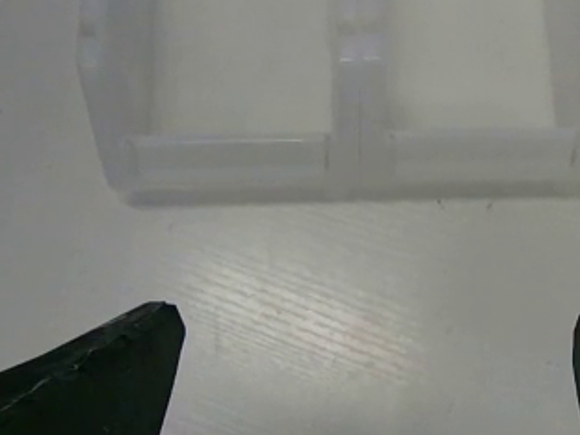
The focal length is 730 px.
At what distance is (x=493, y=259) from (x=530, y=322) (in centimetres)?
3.8

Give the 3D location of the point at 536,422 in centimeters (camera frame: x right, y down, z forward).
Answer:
(12.3, 10.3, 34.8)

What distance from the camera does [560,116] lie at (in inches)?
14.93

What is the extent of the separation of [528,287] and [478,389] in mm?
59

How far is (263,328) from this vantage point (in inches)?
14.64

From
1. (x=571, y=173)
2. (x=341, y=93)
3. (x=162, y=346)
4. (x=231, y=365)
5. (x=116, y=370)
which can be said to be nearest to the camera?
(x=116, y=370)

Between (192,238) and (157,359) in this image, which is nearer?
(157,359)

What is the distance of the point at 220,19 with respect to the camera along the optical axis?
16.21 inches

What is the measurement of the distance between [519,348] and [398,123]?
134 millimetres

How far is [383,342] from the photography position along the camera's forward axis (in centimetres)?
36.5

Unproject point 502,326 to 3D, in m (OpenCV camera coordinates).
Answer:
(0.109, 0.056, 0.361)

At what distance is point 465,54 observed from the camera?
0.396m

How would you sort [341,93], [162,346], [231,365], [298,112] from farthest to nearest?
[298,112], [231,365], [341,93], [162,346]

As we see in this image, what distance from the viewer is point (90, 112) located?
1.112 ft

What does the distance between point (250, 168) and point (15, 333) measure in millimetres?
144

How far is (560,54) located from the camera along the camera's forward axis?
375 mm

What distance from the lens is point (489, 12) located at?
0.401m

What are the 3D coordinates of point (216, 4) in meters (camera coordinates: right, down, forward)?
(-0.039, -0.116, 0.414)

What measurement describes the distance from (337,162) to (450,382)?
0.403 ft

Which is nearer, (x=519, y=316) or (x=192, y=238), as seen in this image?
(x=519, y=316)

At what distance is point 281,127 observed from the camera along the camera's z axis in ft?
1.293

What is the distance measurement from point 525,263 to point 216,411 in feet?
0.568

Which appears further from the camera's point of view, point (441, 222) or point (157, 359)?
point (441, 222)
